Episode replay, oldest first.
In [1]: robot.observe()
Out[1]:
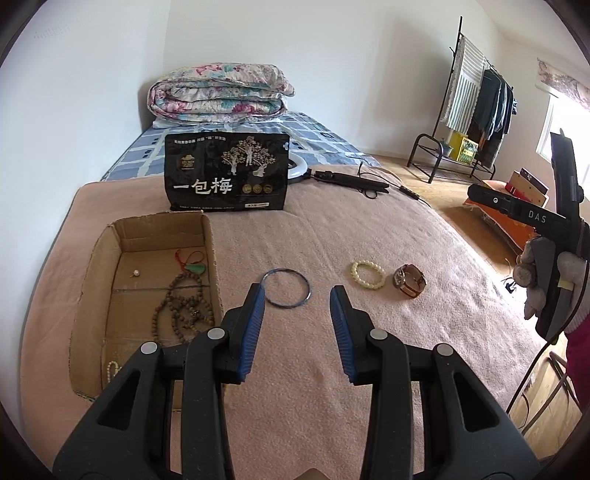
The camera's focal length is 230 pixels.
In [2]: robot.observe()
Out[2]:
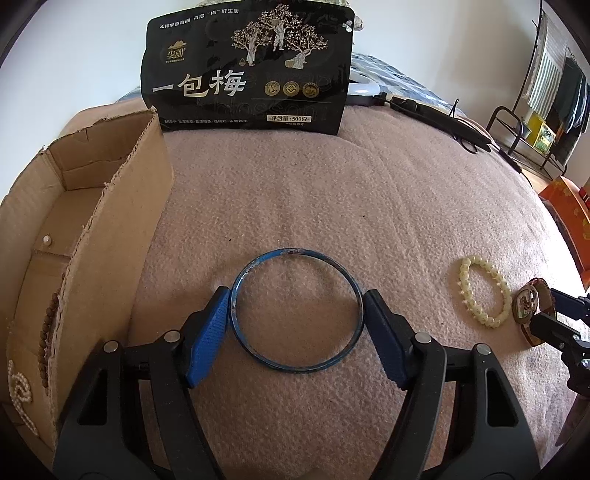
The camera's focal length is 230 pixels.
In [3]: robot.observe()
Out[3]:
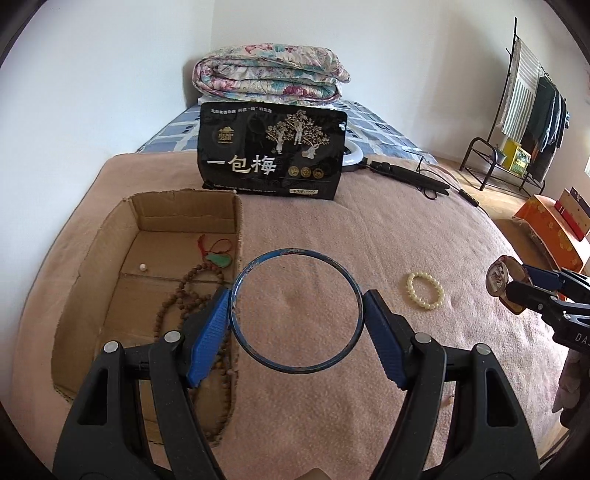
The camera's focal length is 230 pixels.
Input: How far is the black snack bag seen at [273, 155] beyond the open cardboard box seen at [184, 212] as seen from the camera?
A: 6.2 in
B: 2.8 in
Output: B
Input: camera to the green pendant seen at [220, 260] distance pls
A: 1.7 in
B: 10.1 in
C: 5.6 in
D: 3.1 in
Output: B
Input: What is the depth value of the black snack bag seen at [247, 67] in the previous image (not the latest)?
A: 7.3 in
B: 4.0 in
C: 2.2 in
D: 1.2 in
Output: A
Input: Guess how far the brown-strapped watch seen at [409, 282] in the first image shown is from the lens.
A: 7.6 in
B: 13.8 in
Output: B
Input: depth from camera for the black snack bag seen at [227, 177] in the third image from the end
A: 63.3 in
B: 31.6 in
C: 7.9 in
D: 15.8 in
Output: D
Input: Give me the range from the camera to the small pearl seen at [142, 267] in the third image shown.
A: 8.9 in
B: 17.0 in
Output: A
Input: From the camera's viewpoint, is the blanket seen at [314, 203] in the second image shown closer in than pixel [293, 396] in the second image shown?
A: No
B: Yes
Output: A
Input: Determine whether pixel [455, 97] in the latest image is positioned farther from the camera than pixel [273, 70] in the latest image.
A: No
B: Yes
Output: B
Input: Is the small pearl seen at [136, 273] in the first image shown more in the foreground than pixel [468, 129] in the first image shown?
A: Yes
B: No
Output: A
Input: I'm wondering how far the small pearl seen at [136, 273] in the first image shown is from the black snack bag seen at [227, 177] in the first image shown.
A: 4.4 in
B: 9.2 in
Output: B
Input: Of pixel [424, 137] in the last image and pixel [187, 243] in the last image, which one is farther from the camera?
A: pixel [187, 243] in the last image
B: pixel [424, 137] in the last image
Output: B
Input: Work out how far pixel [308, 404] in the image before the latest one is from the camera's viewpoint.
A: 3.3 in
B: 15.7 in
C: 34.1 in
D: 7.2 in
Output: A
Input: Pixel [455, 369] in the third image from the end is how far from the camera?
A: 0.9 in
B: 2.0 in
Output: B
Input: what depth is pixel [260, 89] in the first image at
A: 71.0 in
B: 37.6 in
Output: B
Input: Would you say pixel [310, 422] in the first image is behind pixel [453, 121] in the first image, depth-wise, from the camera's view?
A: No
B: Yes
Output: A
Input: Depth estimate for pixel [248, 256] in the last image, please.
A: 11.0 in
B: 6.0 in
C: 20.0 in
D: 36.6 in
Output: A
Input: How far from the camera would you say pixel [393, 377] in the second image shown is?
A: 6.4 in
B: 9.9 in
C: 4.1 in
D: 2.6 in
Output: D
